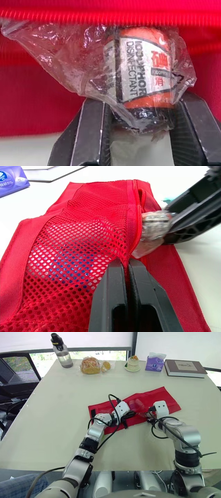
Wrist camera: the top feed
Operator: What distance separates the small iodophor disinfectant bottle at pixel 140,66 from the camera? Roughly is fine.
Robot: 0.07 m
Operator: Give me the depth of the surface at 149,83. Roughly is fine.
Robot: 0.07 m
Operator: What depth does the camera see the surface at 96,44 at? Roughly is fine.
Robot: 0.08 m
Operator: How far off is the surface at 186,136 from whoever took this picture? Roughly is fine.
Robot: 0.07 m
